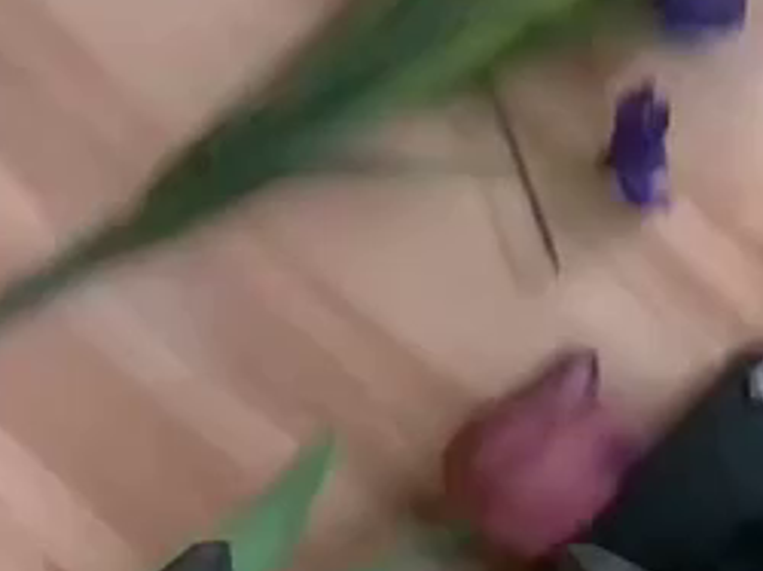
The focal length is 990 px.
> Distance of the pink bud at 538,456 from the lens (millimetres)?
226
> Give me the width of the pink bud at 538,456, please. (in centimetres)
4.1
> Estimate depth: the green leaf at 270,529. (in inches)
9.9
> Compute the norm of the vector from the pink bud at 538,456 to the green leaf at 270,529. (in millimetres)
70
